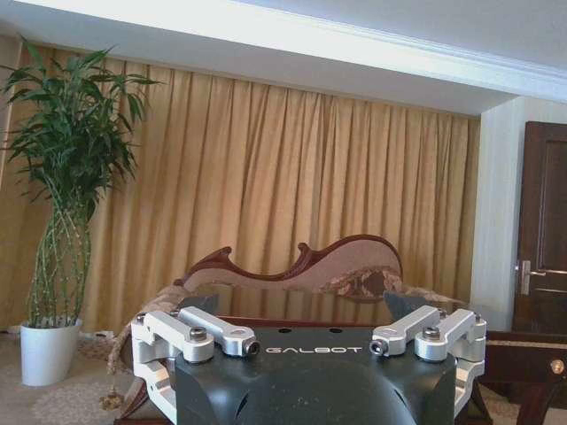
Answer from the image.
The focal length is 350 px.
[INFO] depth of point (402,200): 339 centimeters
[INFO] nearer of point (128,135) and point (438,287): Point (128,135)
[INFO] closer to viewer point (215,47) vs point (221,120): Point (215,47)
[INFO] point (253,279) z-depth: 249 centimeters
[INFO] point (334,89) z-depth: 301 centimeters
